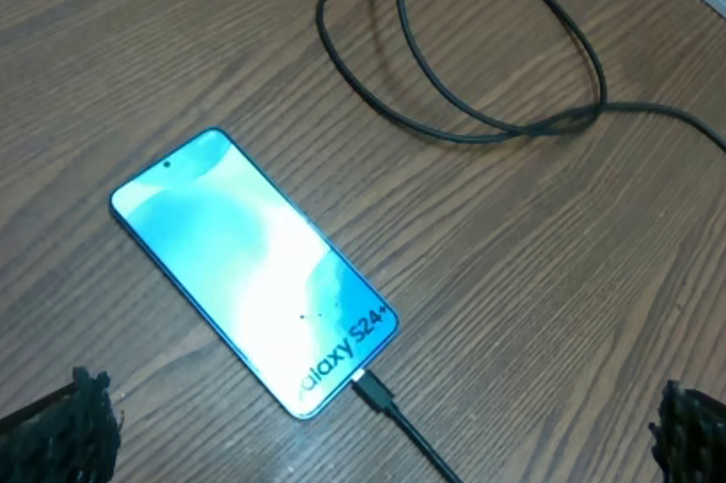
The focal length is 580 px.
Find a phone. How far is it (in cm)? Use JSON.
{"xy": [293, 308], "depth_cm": 30.2}
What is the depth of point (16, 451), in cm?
7.2
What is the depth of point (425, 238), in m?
0.345
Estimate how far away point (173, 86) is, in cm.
34.8
